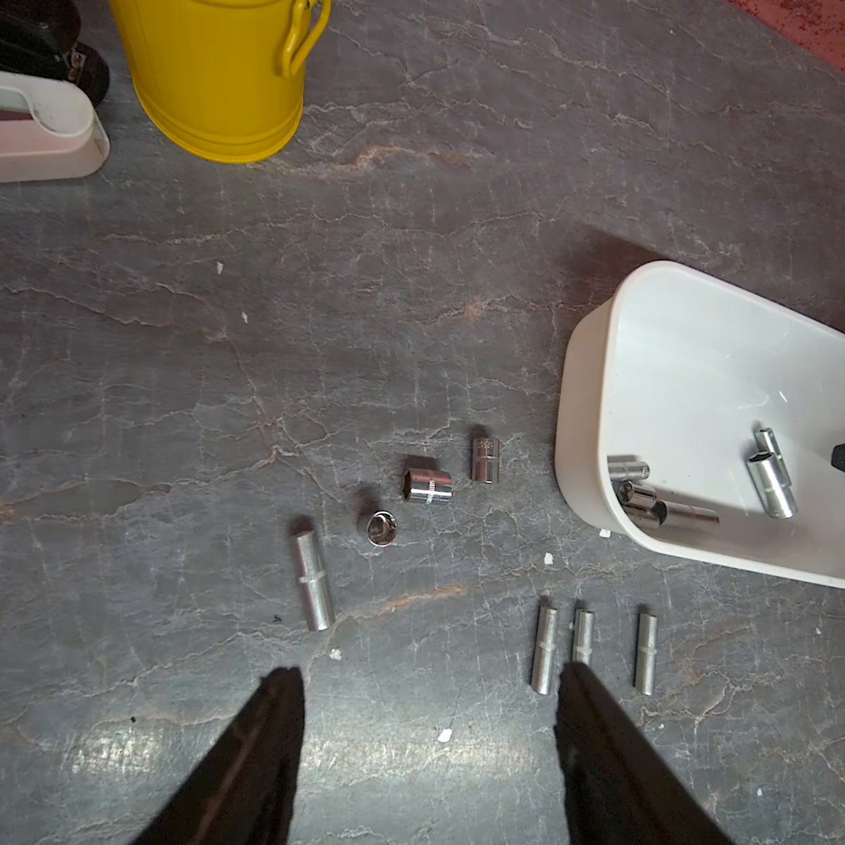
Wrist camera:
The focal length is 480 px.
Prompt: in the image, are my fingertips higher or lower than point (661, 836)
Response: higher

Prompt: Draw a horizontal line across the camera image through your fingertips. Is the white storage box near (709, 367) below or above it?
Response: above

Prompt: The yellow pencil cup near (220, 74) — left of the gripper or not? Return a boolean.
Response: true

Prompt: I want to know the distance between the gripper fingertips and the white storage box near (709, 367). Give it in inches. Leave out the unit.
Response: 14.4

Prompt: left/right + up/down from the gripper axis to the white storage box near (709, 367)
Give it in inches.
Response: right: 8.7 / down: 1.8

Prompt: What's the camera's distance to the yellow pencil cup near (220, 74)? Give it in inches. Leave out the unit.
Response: 8.6

